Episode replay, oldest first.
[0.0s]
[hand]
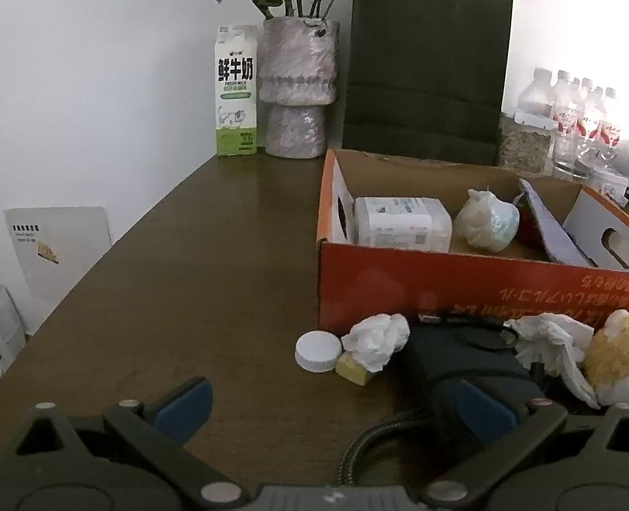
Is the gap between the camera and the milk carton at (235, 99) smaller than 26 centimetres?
no
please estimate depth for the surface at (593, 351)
roughly 19.6 centimetres
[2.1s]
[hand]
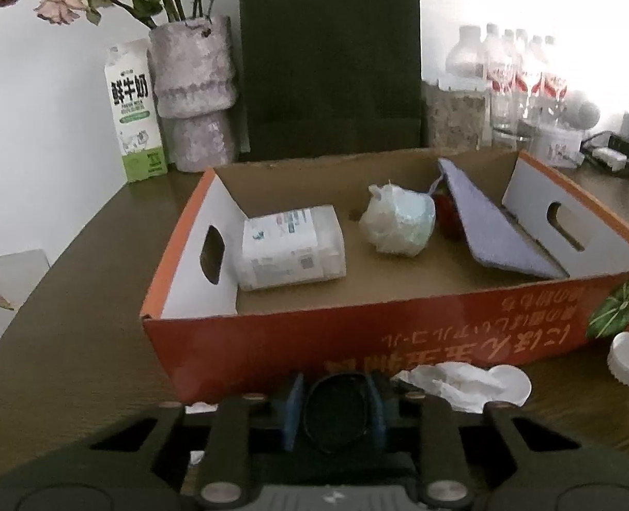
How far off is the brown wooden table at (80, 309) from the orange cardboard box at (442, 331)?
roughly 30.7 centimetres
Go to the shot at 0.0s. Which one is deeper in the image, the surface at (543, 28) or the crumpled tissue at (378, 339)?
the surface at (543, 28)
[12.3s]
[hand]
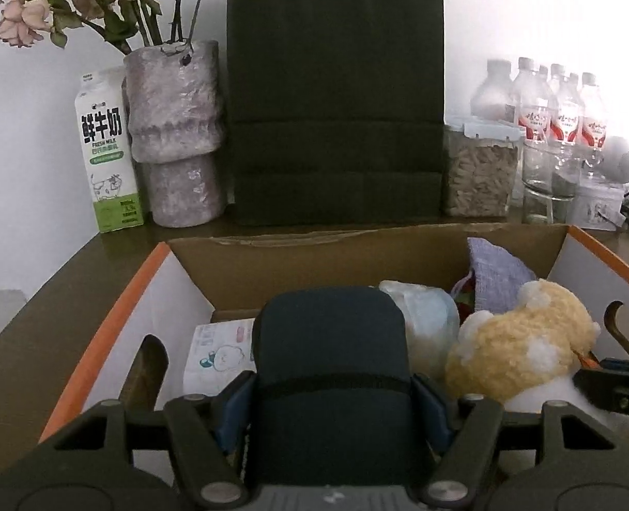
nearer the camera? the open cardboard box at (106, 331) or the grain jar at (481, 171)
the open cardboard box
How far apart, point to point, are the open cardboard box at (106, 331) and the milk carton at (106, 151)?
roughly 38.5 centimetres
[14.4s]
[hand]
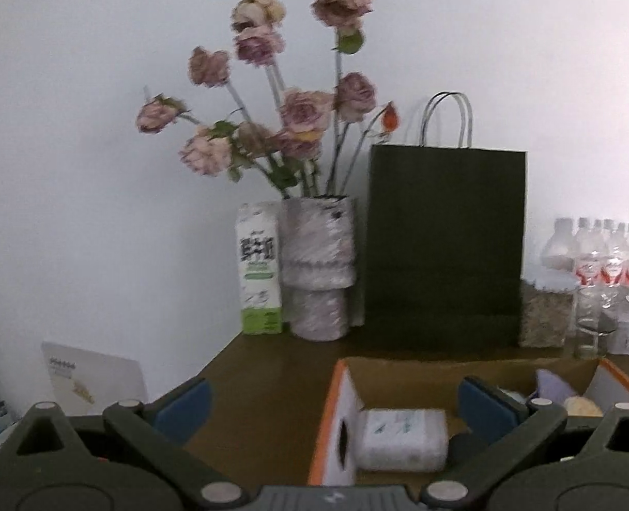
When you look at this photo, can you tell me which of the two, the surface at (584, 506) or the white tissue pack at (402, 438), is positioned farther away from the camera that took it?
the white tissue pack at (402, 438)
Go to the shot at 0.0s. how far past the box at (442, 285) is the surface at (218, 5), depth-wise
roughly 38.5 centimetres
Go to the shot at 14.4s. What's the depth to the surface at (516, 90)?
roughly 60.1 centimetres
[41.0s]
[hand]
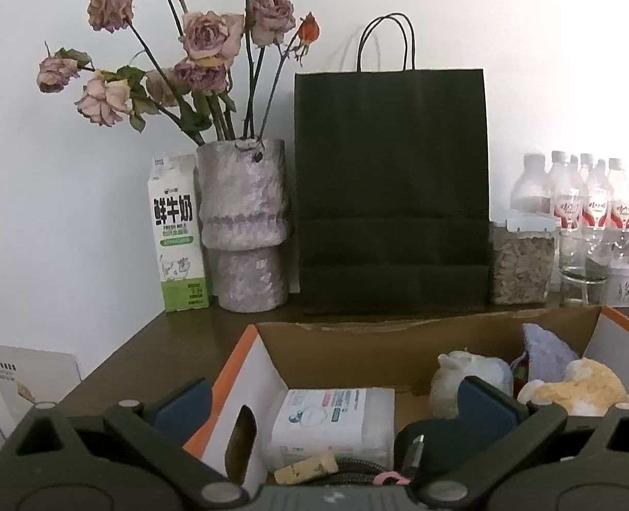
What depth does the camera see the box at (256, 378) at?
roughly 27.5 centimetres
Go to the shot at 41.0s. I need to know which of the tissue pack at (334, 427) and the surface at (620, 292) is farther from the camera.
the surface at (620, 292)
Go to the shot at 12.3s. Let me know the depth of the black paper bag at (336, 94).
roughly 41.7 centimetres
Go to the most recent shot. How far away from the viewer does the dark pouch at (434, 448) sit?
roughly 20.2 centimetres
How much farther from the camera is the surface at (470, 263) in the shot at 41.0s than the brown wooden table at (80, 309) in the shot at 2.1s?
17.7 centimetres
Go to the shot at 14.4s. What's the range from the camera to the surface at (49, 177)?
roughly 86.7 centimetres
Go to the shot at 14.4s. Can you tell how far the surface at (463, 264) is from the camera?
roughly 57.2 centimetres
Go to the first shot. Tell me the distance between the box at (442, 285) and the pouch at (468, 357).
roughly 5.3 centimetres
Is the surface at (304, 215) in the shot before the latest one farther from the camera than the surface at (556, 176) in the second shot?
yes
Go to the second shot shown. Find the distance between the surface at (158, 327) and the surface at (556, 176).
roughly 35.3 centimetres
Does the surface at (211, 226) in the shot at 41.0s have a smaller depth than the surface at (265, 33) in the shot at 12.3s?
no
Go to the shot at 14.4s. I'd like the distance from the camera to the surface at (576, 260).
roughly 59.1 centimetres
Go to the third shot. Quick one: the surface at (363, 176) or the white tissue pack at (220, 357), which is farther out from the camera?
the surface at (363, 176)
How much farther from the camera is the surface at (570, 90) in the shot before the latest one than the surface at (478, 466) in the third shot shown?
51.1 centimetres
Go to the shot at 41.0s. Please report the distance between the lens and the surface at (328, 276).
roughly 51.6 centimetres
